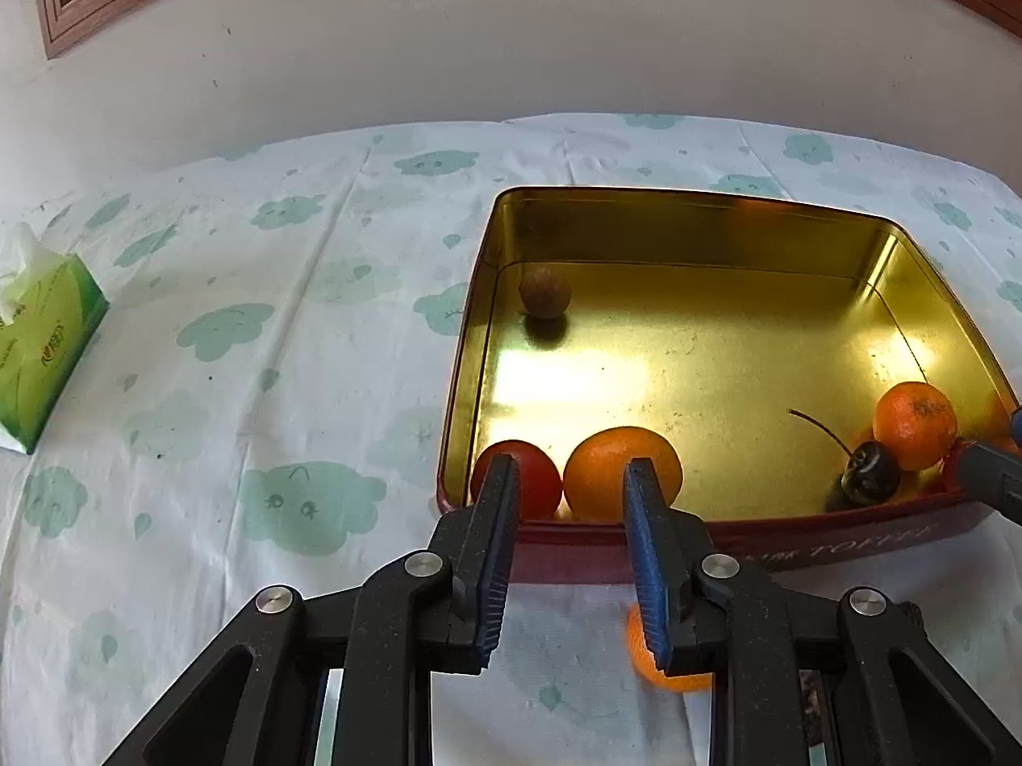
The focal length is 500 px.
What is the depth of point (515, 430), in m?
0.202
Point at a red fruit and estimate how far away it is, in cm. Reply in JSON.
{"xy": [540, 481], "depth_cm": 16.0}
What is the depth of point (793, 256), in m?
0.274
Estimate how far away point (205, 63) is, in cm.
42.8
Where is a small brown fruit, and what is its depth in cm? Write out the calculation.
Pixel: (545, 293)
Edge pixels: (544, 265), (544, 319)
Size in the image = 319 - 265 = 54 px
True size ≈ 2.6 cm
Distance = focal length · true size / size in the image = 500 · 2.6 / 54 = 24.1 cm
